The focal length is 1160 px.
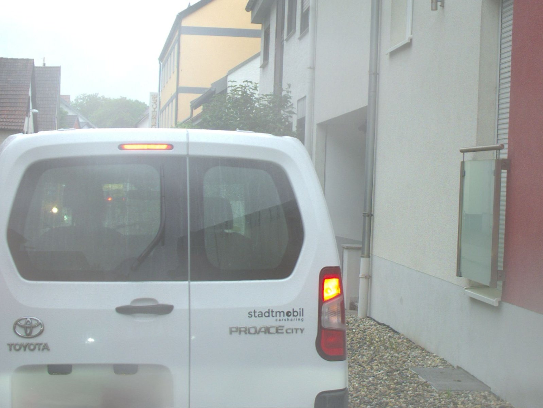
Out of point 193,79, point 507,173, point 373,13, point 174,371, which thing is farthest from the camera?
point 193,79

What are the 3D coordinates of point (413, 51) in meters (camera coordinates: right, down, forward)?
(1.51, -1.62, 12.42)

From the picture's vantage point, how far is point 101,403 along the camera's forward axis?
4882 mm

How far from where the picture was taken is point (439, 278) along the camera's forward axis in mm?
10831

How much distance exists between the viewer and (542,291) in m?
7.83

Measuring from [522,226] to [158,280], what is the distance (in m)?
4.10

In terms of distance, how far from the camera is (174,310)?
495cm

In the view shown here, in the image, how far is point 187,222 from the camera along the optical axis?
5.01m

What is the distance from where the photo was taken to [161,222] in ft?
16.3

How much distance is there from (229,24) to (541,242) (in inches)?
1859

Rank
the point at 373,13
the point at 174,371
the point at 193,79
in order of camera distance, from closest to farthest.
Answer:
the point at 174,371, the point at 373,13, the point at 193,79

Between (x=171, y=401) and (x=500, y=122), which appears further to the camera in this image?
(x=500, y=122)

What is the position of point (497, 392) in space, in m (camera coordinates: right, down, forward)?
(1.70, 1.41, 8.79)

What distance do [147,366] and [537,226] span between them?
3.91m

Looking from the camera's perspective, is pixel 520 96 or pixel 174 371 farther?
pixel 520 96

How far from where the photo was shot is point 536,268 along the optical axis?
8.01 metres

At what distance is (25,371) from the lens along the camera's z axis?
4.88m

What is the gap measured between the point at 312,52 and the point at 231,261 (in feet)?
57.5

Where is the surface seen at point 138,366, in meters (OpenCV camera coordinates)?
(-0.56, 0.68, 4.90)

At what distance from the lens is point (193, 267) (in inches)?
196

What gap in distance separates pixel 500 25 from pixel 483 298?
218cm

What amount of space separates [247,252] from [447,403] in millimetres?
3834

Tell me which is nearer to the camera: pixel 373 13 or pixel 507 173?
pixel 507 173
